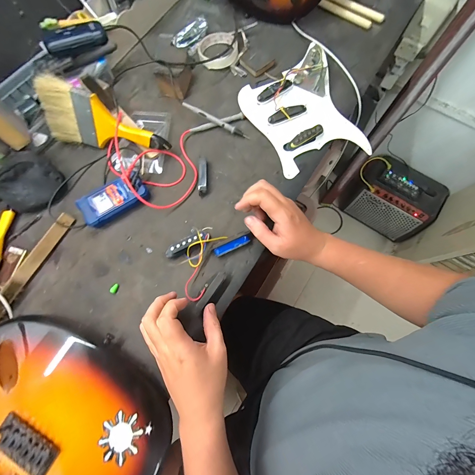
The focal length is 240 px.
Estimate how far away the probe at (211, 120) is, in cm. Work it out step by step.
Edges: (182, 102), (248, 138)
Actual size across the line of sight ~ 14.6 cm
Size in pixels = sqrt((248 - 182)**2 + (138 - 102)**2) = 75 px
Depth = focal length * actual size / size in pixels = 240 * 14.6 / 75 = 46.7 cm
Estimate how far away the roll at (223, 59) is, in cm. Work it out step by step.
Edges: (196, 50), (238, 50)
Actual size across the line of sight ~ 9.0 cm
Size in pixels = 238 - 196 = 42 px
Depth = focal length * actual size / size in pixels = 240 * 9.0 / 42 = 51.4 cm
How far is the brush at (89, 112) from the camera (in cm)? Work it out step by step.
Edges: (33, 84), (171, 147)
Actual size across the line of sight ~ 26.7 cm
Size in pixels = sqrt((171 - 33)**2 + (147 - 84)**2) = 152 px
Depth = focal length * actual size / size in pixels = 240 * 26.7 / 152 = 42.2 cm
